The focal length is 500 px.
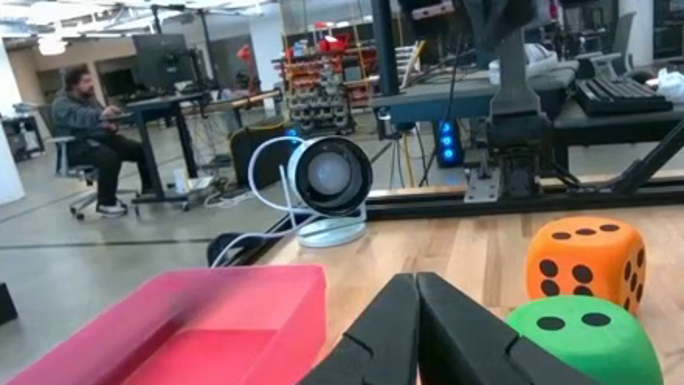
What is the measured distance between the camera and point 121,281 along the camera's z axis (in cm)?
314.5

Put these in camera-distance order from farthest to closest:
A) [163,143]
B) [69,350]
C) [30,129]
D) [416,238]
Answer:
[30,129], [163,143], [416,238], [69,350]

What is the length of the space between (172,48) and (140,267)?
7.453 feet

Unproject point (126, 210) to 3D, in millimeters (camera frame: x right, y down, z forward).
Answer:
(-1976, 167, 4731)

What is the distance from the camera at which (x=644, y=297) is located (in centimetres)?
44.9

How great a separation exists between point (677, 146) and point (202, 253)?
10.186 ft

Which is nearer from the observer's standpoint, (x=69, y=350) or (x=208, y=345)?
(x=69, y=350)

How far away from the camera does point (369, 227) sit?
0.765 m

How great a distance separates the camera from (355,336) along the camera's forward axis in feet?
0.243

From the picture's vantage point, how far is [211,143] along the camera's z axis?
203.77 inches

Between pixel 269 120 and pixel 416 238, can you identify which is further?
pixel 269 120

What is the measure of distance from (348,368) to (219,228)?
12.509ft

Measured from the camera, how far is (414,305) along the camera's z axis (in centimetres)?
8.6

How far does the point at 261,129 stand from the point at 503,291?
4208mm

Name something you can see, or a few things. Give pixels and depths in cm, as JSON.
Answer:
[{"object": "orange die", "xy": [583, 261], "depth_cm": 39.2}, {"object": "green die", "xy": [576, 346], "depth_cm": 27.3}]

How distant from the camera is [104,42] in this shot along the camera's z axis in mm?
5720

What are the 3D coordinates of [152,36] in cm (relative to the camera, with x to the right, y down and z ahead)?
(-169.6, -140.1, 464.2)

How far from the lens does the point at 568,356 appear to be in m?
0.269
